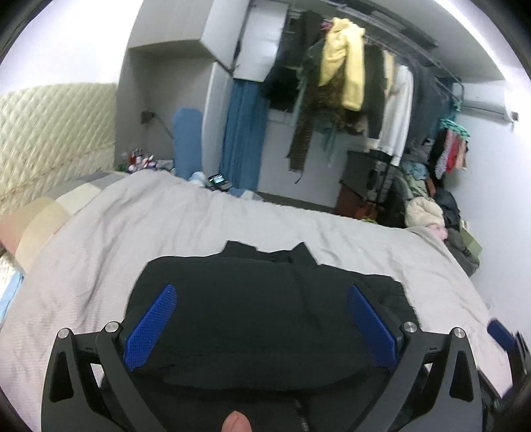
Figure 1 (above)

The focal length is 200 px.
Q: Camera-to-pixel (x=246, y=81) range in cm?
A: Approximately 162.9 cm.
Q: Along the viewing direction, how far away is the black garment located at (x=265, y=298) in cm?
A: About 24.6 cm.
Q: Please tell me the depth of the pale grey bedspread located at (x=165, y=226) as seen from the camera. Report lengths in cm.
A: Roughly 58.1 cm from the viewpoint.
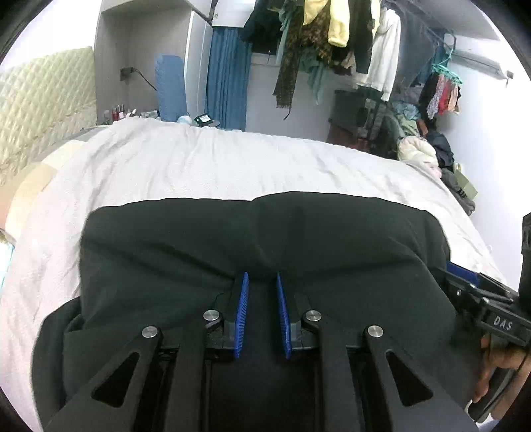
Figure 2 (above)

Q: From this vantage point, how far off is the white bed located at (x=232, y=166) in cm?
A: Maybe 55.2 cm.
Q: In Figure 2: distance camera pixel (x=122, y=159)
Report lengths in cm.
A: Roughly 48.6 cm from the viewpoint.
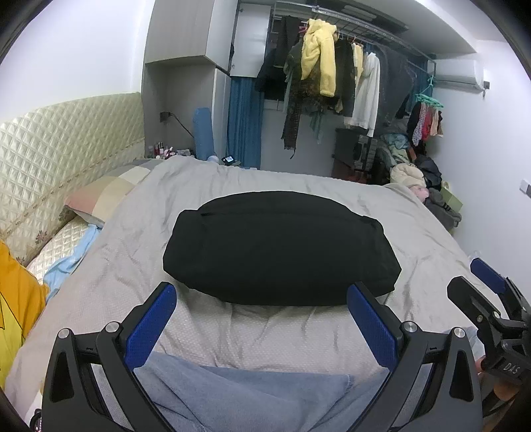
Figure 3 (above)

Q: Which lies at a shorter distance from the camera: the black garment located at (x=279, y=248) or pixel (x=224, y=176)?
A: That's the black garment located at (x=279, y=248).
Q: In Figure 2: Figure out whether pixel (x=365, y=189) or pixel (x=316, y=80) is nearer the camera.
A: I'd say pixel (x=365, y=189).
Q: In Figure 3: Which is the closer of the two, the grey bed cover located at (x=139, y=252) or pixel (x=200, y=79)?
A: The grey bed cover located at (x=139, y=252) is closest.
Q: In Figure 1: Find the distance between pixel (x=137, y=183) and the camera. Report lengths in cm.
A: It's roughly 65.2 cm from the lens.
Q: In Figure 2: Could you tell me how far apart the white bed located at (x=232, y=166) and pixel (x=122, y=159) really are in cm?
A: Estimated: 33.7 cm.
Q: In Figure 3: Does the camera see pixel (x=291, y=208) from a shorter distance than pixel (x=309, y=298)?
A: no
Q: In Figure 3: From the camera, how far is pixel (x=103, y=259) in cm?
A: Its depth is about 43.7 cm.
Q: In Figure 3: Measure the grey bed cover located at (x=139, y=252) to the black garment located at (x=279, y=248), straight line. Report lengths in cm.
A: approx 39.9 cm
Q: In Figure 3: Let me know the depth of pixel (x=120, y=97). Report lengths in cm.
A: It's roughly 81.1 cm from the lens.
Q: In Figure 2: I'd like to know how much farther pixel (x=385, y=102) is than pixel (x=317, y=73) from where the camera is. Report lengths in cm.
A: My estimate is 24.0 cm.
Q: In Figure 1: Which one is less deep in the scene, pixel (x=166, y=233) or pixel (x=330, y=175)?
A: Pixel (x=166, y=233) is in front.
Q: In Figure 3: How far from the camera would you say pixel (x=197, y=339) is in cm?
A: Roughly 33.8 cm from the viewpoint.
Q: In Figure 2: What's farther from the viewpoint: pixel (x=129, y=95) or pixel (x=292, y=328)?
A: It would be pixel (x=129, y=95).
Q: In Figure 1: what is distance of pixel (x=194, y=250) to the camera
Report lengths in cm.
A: Somewhere near 51.9 cm.
